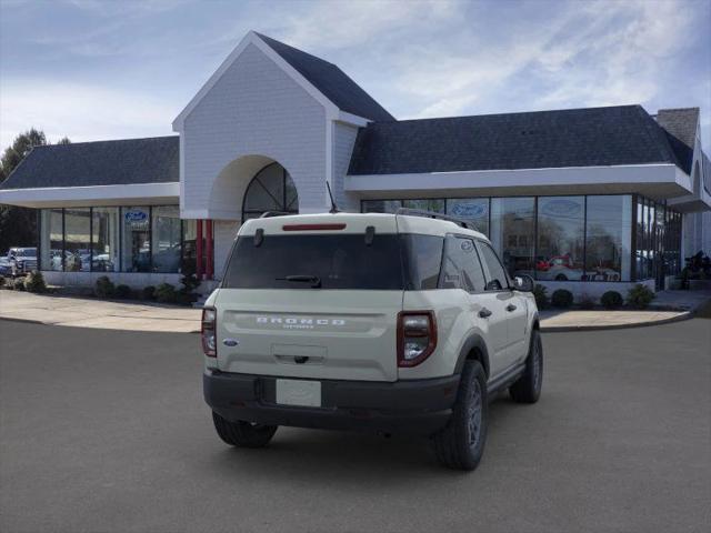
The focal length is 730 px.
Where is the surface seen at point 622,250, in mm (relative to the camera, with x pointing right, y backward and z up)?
(7896, -21578, 476)

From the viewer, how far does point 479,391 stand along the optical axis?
19.7 ft

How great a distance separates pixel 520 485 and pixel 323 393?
1.60 m

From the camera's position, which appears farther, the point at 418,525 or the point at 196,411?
the point at 196,411

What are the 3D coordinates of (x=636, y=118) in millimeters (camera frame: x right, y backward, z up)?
(7822, -20359, 4135)

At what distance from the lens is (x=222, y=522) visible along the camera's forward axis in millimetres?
4656

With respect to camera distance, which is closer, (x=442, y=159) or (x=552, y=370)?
(x=552, y=370)

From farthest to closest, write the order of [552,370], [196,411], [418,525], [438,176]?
[438,176], [552,370], [196,411], [418,525]

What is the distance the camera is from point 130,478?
5.62 m

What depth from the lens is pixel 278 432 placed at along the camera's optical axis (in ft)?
23.0

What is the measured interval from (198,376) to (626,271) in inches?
605

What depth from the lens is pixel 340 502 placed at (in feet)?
16.5

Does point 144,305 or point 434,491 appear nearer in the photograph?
point 434,491

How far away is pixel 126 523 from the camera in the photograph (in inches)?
183

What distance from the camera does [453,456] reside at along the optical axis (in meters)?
5.59

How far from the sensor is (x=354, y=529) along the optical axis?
14.9 feet

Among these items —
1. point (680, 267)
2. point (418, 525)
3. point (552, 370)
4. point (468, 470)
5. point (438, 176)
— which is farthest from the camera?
point (680, 267)

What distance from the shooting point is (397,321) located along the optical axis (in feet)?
17.1

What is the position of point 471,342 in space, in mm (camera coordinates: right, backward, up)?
(925, -5820, -607)

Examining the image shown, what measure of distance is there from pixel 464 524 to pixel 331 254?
2206mm

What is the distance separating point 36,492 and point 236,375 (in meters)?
1.64

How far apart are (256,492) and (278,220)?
2120 millimetres

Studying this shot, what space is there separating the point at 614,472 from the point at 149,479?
142 inches
